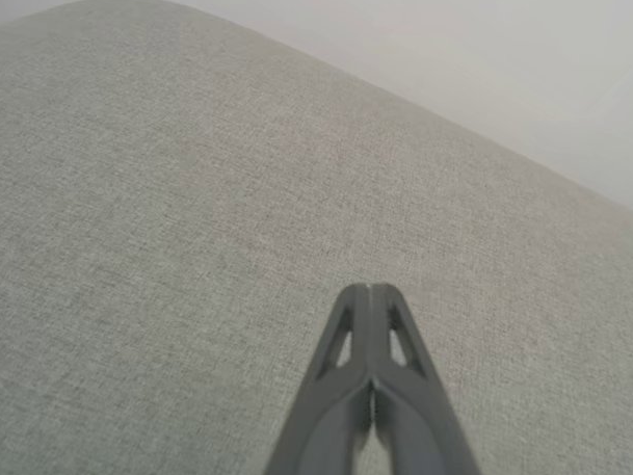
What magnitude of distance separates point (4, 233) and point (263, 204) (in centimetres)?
11.4

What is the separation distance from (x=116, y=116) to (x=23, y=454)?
187 millimetres

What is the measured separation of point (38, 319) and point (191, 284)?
57 millimetres

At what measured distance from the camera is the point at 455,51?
61.7 cm

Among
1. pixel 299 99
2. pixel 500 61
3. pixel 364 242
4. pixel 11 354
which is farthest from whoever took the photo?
pixel 500 61

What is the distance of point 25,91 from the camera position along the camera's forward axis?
300 mm

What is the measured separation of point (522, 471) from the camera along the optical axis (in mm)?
209

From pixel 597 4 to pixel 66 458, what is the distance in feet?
2.131

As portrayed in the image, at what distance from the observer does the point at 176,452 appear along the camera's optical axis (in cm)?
18.9

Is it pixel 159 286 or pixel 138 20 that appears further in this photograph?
pixel 138 20

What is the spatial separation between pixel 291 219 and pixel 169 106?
0.378 ft

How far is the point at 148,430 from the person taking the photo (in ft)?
0.626

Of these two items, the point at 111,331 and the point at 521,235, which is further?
the point at 521,235

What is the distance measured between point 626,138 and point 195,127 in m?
0.591

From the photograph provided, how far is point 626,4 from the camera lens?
0.540 meters

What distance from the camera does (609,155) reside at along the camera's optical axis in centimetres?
65.7

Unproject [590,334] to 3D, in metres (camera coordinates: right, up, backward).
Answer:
(0.149, -0.053, -0.265)

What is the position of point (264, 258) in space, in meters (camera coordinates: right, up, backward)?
(-0.024, -0.010, -0.249)

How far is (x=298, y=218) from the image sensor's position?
0.900 feet

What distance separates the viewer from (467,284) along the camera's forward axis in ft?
0.881

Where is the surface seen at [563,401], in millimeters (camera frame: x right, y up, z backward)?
(117, -79, -234)

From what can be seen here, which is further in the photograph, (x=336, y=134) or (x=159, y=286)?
(x=336, y=134)

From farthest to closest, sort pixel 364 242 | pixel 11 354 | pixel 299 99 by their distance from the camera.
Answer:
pixel 299 99 → pixel 364 242 → pixel 11 354
